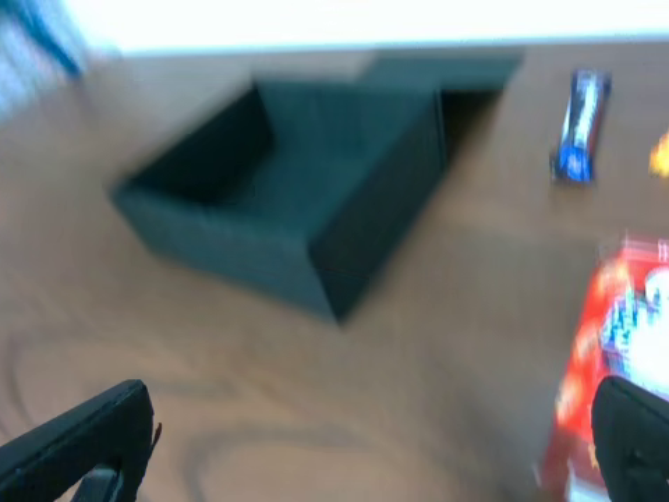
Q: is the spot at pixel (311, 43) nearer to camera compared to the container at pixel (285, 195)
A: no
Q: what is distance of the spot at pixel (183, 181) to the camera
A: 40.5 cm
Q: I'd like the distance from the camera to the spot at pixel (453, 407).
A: 24.2 cm
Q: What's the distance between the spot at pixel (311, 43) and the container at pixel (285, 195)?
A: 40.9 cm
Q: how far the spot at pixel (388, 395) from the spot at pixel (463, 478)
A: 6.0 cm
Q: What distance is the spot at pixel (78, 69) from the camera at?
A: 95.5 cm
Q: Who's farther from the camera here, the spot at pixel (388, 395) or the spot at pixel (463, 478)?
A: the spot at pixel (388, 395)
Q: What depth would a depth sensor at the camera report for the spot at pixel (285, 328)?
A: 31.3 cm
